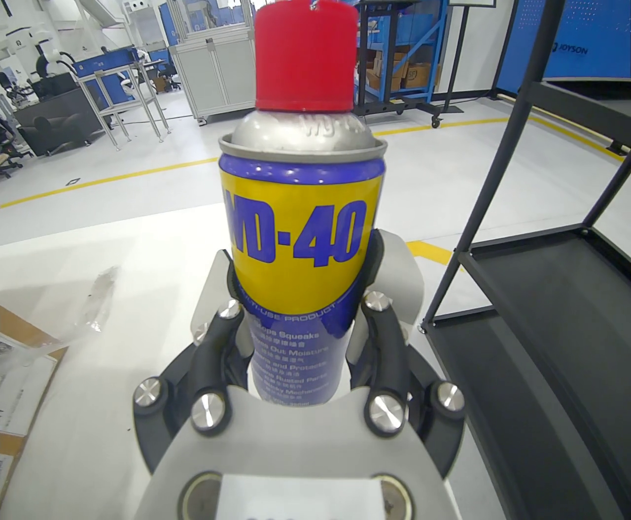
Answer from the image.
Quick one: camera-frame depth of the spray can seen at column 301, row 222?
7.4 cm
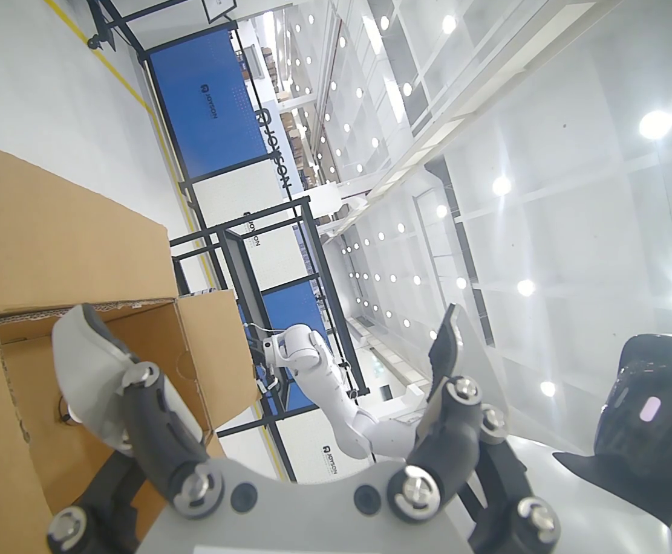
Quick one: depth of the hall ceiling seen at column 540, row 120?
448.6 cm
